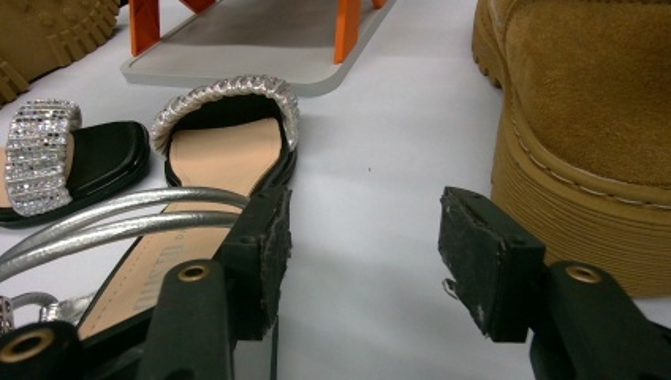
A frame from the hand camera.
Query: depth of the surface at (318, 83)
Result: 26.2cm
Query: Give me the depth of the tan boot at (586, 119).
Result: 10.8cm
Query: Report the depth value at the surface at (151, 269).
Result: 10.3cm
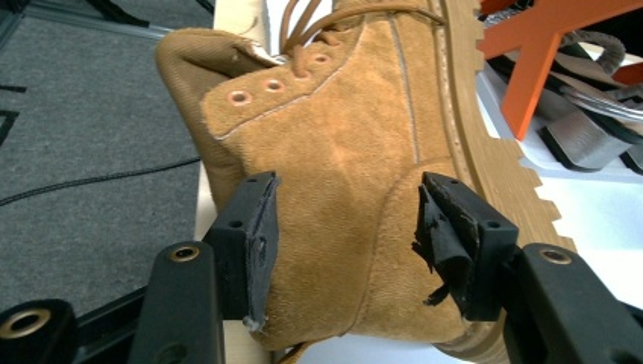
Query: depth of the tan suede boot at (341, 129)
Result: 13.9cm
Query: Give me the depth of the orange rack leg at (531, 69).
Result: 29.1cm
Query: Report the depth value at the surface at (531, 185).
Result: 15.3cm
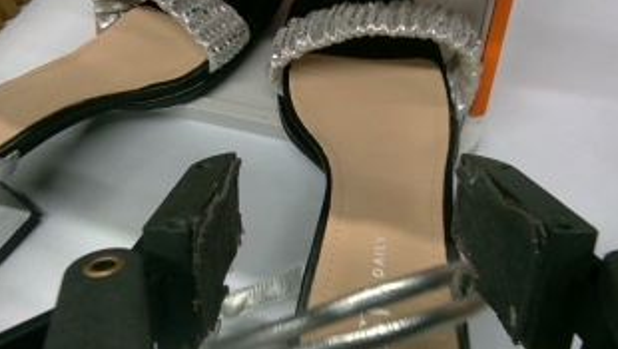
Query: depth of the surface at (581, 158)
Result: 20.7cm
Query: Give me the depth of the surface at (575, 234).
Result: 6.7cm
Query: Report the depth value at the surface at (457, 72).
Result: 20.1cm
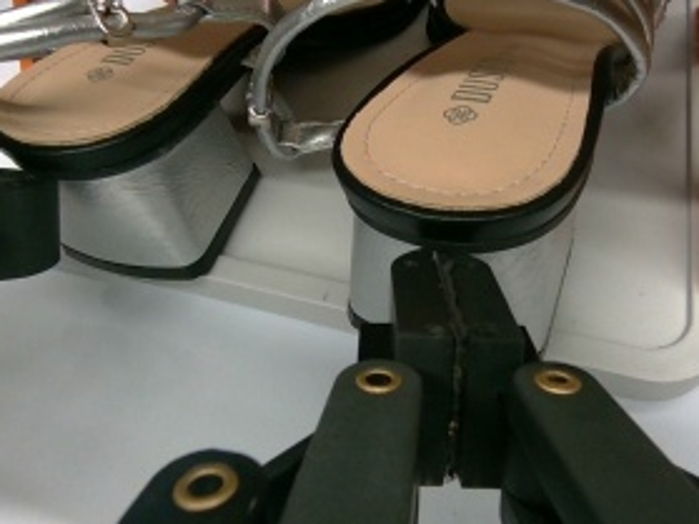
Query: depth of the sandal insole at (469, 116)
Result: 10.0cm
Query: Give me the depth of the surface at (382, 31).
Result: 23.4cm
Query: Report the depth value at the surface at (101, 94).
Result: 14.5cm
